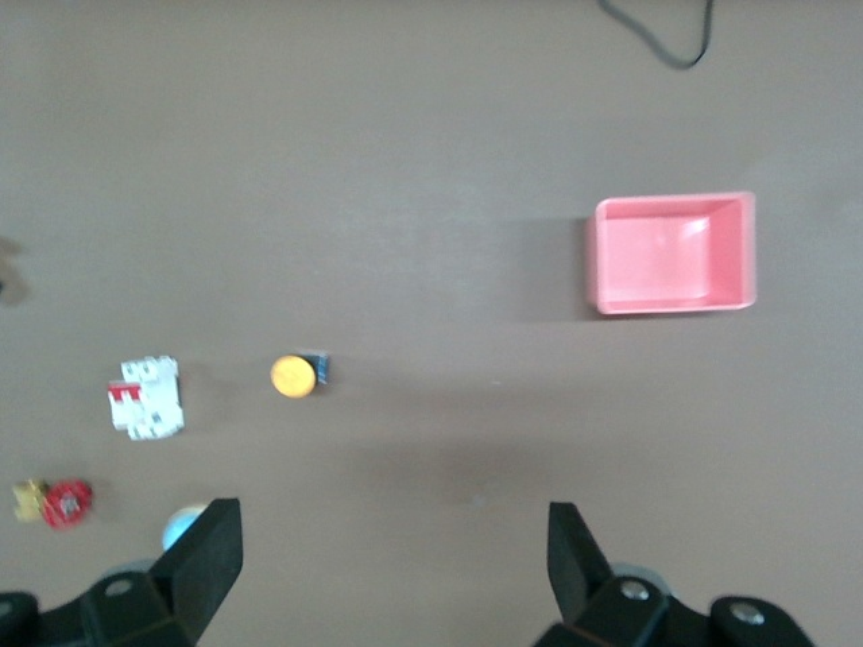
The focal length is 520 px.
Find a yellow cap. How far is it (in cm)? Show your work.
Position in the image: (291, 374)
Edge pixels: (271, 376), (314, 376)
Apparent size = 314 - 271 = 43 px
Actual size ~ 4.1 cm
Depth = focal length * actual size / apparent size = 520 * 4.1 / 43 = 49.6 cm
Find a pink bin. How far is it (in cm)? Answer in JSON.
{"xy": [664, 252], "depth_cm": 56.4}
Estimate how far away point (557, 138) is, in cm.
55.8
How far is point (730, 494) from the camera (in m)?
0.579
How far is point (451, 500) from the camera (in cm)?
58.4
